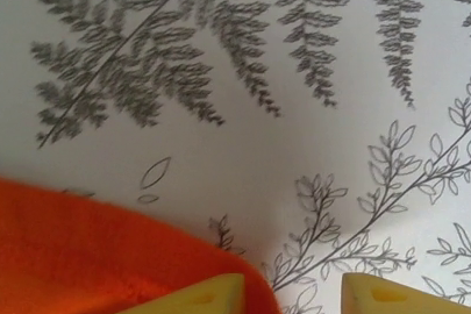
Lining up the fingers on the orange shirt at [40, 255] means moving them 6 cm to the left and 0 cm up.
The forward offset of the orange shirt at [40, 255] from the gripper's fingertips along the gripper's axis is 1 cm.
